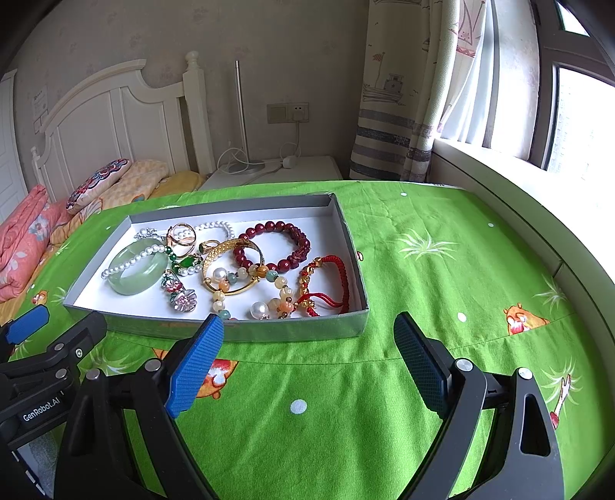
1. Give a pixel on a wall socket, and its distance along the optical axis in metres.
x=298, y=112, 0.860 meters
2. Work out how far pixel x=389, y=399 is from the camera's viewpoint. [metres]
0.121 meters.
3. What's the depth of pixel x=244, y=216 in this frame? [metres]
0.279 meters.
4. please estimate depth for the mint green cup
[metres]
Not in frame.
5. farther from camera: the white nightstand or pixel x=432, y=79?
The white nightstand.
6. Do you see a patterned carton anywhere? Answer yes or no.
No.
